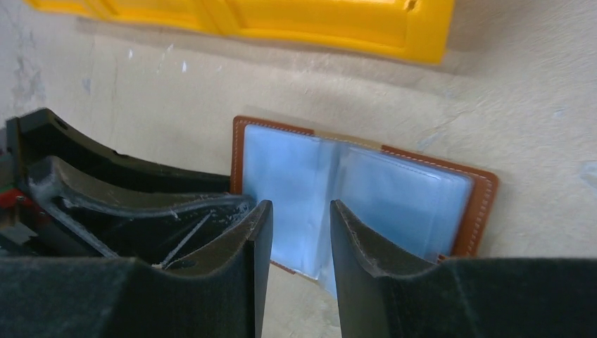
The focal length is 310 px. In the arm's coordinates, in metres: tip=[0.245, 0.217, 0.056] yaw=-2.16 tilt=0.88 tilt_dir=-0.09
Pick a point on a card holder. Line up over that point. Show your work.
Card holder: pixel (301, 167)
Spot straight below the gripper: (335, 191)
Gap right in the image ≈ -0.021 m
Gap up in the image ≈ 0.014 m
Image right, in the arm's axes = (cos(yaw), sin(yaw)) = (cos(-2.16), sin(-2.16)) = (-0.556, -0.831)
Image up, in the arm's axes = (-sin(yaw), cos(yaw)) = (0.831, -0.556)
Move = gap right × image right + gap up × image up = -0.021 × (-0.556, -0.831) + 0.014 × (0.831, -0.556) = (0.023, 0.010) m
Goal = tip + move = (0.245, 0.217) + (0.023, 0.010) = (0.268, 0.227) m
Distance to move = √(0.023² + 0.010²) = 0.025 m
Lined up already (within 0.02 m)? 0.025 ≥ 0.02, so no
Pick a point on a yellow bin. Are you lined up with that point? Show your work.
Yellow bin: pixel (394, 28)
Spot straight below the gripper: (335, 191)
Gap right in the image ≈ 0.041 m
Gap up in the image ≈ 0.078 m
Image right, in the arm's axes = (cos(yaw), sin(yaw)) = (cos(-2.16), sin(-2.16)) = (-0.556, -0.831)
Image up, in the arm's axes = (-sin(yaw), cos(yaw)) = (0.831, -0.556)
Move = gap right × image right + gap up × image up = 0.041 × (-0.556, -0.831) + 0.078 × (0.831, -0.556) = (0.042, -0.077) m
Goal = tip + move = (0.245, 0.217) + (0.042, -0.077) = (0.287, 0.140) m
Distance to move = √(0.042² + (-0.077)²) = 0.088 m
Lined up (within 0.02 m)? 0.088 ≥ 0.02, so no
